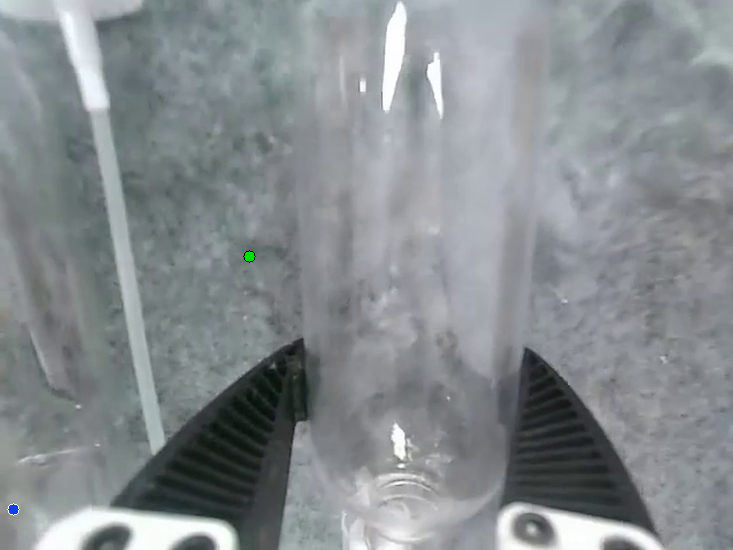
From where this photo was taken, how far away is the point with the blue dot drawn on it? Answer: 0.139m
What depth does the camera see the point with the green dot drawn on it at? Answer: 0.120m
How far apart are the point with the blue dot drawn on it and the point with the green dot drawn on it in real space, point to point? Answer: 0.099m
